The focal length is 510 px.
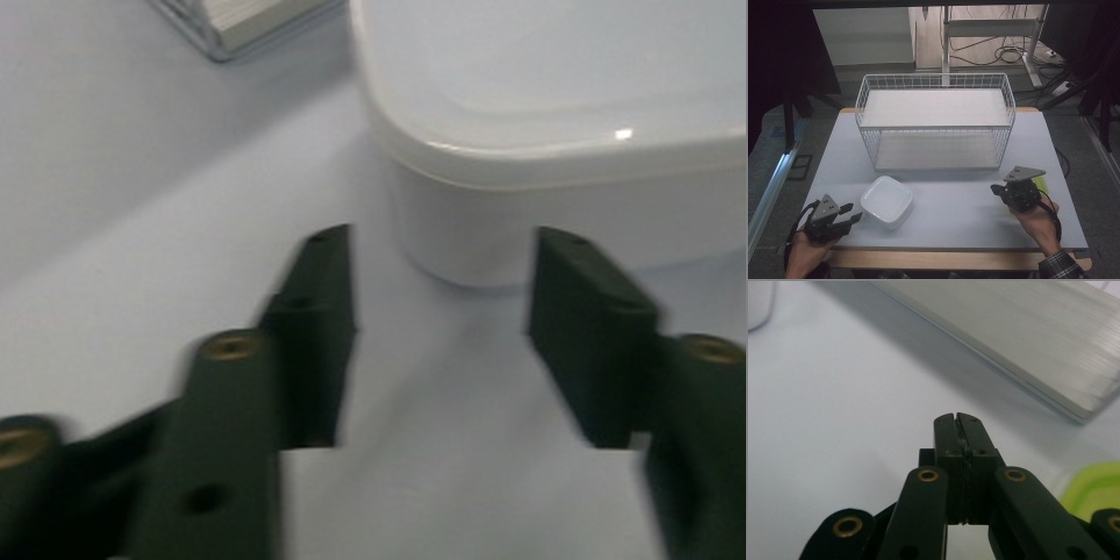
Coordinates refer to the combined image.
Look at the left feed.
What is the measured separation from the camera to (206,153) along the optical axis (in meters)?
0.195

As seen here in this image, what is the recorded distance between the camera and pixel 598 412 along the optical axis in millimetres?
82

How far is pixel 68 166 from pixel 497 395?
0.581 feet

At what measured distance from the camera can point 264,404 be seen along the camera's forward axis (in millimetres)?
66

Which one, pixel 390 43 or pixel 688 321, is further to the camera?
pixel 688 321

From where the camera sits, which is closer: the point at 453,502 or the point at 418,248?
the point at 453,502

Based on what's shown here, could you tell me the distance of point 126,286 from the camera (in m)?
0.169

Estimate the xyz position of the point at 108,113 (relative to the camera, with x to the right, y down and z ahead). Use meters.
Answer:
(-0.106, -0.067, 0.211)

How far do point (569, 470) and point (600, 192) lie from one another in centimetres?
7.0

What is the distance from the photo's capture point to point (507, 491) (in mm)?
126

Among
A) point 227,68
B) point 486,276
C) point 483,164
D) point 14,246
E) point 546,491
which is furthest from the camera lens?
point 227,68

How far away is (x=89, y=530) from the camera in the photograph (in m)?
0.064

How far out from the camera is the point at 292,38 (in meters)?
0.224

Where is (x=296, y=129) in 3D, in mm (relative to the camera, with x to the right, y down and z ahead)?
(-29, -58, 197)

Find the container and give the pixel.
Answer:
(628, 129)

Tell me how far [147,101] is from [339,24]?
88mm

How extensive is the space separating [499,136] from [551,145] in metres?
0.011

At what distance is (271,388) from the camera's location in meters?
0.070
